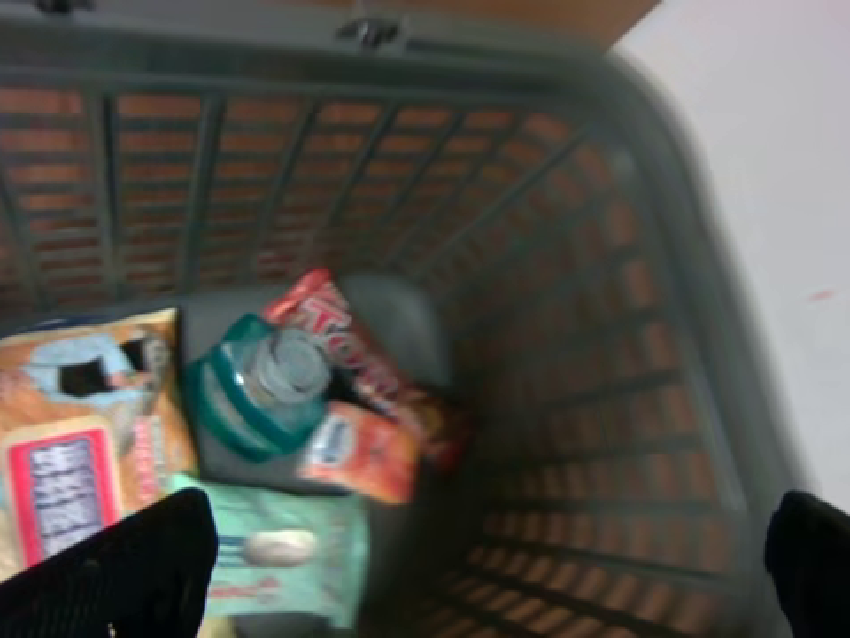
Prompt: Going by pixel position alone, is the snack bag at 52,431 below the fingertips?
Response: no

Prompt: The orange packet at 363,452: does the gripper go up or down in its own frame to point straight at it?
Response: down

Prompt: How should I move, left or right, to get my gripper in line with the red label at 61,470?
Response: left

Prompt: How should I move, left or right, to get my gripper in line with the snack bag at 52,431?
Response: left

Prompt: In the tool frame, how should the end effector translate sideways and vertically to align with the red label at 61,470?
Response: left: 8.8 inches; down: 5.1 inches

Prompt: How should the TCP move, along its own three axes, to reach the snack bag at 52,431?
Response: left: 9.0 inches; down: 4.4 inches; forward: 6.7 inches

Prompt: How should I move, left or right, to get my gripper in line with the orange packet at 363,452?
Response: left

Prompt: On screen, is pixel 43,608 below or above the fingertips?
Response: below

